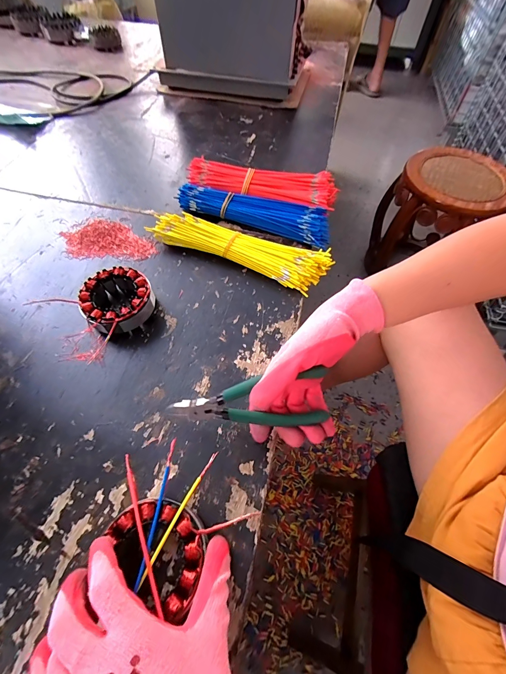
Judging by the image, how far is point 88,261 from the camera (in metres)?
0.460

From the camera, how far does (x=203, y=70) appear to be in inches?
28.10

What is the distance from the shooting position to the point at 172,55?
0.701 metres

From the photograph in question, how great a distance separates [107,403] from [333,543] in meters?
0.685

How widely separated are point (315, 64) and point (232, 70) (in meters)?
0.306

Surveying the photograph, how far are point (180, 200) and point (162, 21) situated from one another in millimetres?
490

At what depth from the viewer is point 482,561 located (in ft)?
0.971

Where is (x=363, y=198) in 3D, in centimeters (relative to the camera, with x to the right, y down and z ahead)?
(51.7, -64.4, 143.4)

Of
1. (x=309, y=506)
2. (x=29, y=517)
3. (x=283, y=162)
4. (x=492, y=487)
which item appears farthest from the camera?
(x=309, y=506)

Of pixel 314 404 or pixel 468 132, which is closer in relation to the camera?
pixel 314 404

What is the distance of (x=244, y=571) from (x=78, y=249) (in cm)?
47.0

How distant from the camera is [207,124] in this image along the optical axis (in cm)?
67.7

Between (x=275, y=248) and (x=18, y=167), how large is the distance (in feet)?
1.755

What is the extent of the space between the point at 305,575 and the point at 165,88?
121.2 centimetres

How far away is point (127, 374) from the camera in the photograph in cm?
36.9

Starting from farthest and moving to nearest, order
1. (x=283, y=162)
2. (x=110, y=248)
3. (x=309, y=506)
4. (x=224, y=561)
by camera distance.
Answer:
(x=309, y=506), (x=283, y=162), (x=110, y=248), (x=224, y=561)

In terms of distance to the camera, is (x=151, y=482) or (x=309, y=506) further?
(x=309, y=506)

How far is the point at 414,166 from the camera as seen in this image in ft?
3.057

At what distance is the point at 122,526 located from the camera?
0.254 meters

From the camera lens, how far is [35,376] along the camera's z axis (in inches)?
14.43

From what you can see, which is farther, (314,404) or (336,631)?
(336,631)

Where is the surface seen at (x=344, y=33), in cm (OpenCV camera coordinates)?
(28.7, -95.2, 96.7)

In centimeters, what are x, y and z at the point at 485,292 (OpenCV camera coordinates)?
(22.2, -4.2, 29.5)
